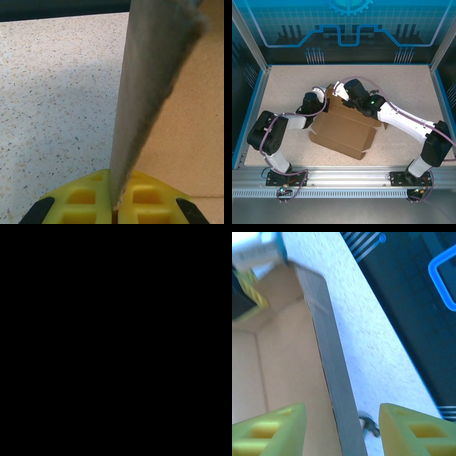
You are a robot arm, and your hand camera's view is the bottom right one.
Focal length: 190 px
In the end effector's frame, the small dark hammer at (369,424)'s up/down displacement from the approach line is 0.240 meters down.
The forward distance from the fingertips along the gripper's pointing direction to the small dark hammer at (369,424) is 0.194 meters.
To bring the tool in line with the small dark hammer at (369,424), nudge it right.
